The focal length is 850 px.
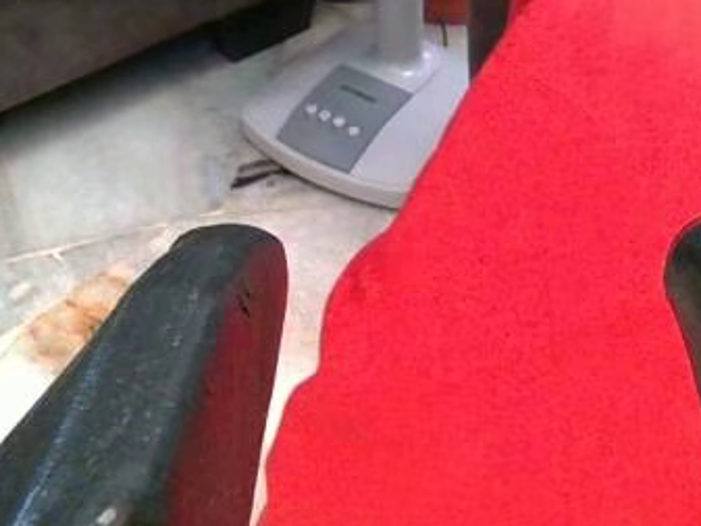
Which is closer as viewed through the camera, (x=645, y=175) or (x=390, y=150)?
(x=645, y=175)

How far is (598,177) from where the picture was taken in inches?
13.53

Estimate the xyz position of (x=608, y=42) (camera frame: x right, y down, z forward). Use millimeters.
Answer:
(110, -94, 345)

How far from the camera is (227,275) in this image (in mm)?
86

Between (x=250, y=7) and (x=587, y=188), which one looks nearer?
(x=587, y=188)

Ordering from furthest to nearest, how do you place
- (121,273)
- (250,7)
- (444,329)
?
(250,7) > (121,273) > (444,329)

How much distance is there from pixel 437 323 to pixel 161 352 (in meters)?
0.33

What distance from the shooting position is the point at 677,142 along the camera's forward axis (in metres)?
0.32

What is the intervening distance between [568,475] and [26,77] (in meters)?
0.71

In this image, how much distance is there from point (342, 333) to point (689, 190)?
19.5 cm

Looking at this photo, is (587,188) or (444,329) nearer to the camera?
(587,188)

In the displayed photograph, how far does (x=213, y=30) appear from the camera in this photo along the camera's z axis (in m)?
1.01

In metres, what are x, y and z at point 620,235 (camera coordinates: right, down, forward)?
(0.111, -0.011, 0.337)

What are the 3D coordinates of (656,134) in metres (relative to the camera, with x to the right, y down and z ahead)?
(0.124, -0.052, 0.330)

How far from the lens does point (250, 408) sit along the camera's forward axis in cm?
8.9

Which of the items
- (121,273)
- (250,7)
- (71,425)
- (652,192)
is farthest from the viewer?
(250,7)

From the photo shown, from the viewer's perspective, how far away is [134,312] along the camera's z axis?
0.08 metres

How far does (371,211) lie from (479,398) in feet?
1.65

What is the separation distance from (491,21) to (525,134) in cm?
20.9

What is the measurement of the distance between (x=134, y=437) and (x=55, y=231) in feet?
2.79

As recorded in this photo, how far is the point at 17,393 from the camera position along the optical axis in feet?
2.46

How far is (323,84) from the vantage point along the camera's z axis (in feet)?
2.96

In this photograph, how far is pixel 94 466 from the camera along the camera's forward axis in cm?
6.2
